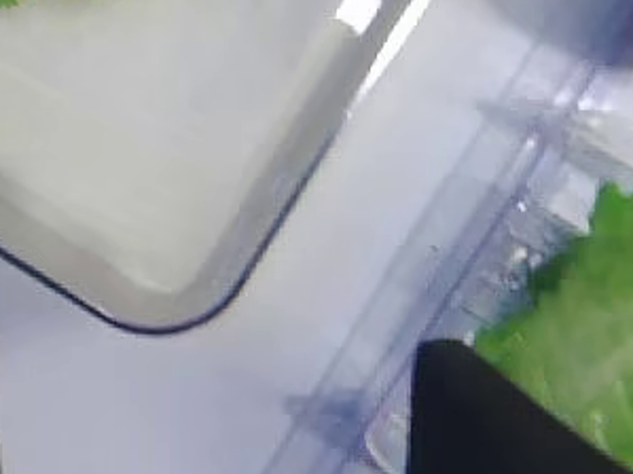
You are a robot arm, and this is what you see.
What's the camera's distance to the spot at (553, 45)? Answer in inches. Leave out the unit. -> 12.5
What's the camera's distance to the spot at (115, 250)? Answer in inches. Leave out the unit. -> 12.7
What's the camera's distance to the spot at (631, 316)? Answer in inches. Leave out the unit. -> 10.1
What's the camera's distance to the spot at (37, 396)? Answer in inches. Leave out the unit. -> 12.9
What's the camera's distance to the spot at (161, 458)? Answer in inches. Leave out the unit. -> 12.9
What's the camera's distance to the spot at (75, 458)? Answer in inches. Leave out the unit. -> 12.9
